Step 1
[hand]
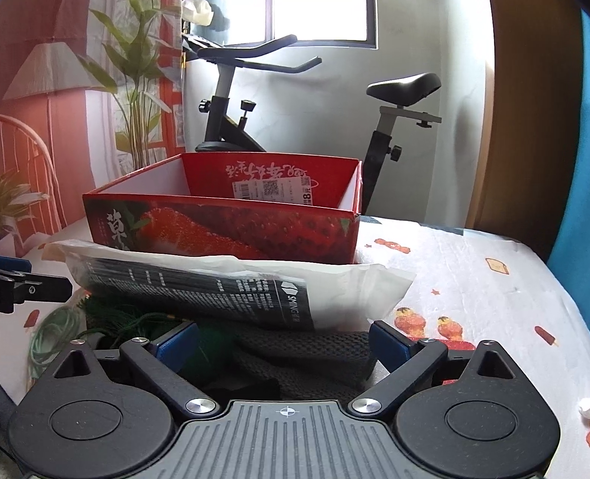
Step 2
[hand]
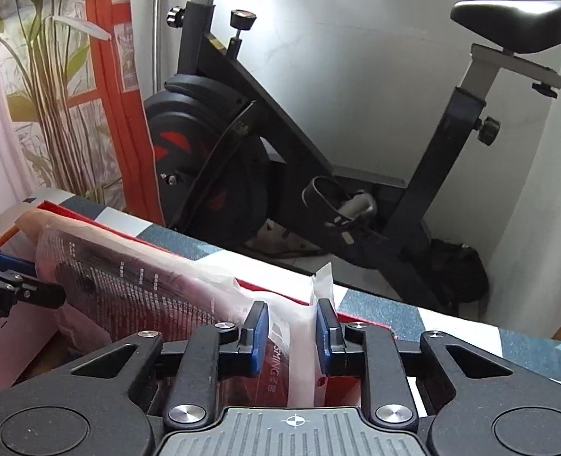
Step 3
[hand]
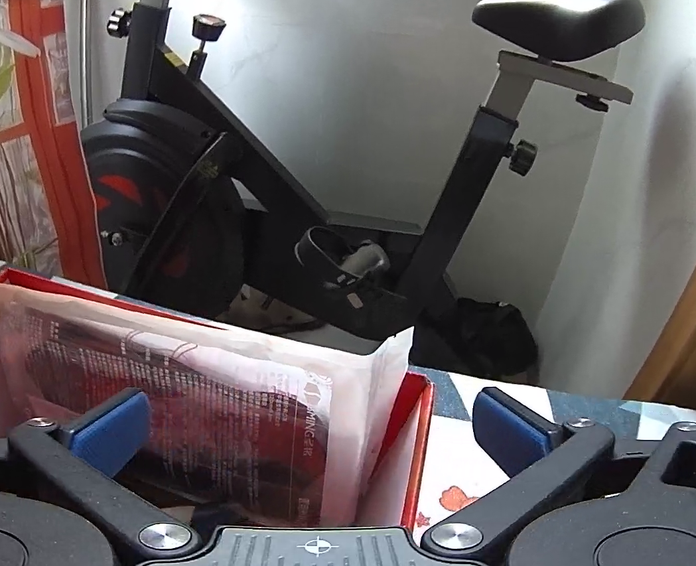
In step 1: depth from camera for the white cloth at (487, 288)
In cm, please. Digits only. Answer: 32.0
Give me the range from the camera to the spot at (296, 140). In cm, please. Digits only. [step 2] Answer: 72.3
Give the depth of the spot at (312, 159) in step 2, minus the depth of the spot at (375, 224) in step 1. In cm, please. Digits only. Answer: 23.1
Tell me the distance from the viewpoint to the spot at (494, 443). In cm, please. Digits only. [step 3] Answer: 12.5
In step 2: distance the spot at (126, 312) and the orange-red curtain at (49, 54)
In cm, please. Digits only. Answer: 51.1
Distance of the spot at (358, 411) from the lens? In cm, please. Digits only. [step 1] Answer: 5.8
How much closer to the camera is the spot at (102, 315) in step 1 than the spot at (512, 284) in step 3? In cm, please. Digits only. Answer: 94.0
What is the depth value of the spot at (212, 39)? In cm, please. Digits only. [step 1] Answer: 119.2
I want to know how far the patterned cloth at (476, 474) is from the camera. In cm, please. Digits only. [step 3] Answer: 35.2
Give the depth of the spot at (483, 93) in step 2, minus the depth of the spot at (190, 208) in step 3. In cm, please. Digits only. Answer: -32.6
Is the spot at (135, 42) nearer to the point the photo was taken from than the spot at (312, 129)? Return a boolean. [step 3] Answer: True
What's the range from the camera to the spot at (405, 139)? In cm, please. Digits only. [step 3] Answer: 98.9
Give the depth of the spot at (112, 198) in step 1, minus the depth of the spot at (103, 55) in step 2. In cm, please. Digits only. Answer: -30.7
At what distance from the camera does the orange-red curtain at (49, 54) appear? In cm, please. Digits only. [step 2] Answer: 44.1
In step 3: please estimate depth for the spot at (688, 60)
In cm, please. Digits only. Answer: 48.8
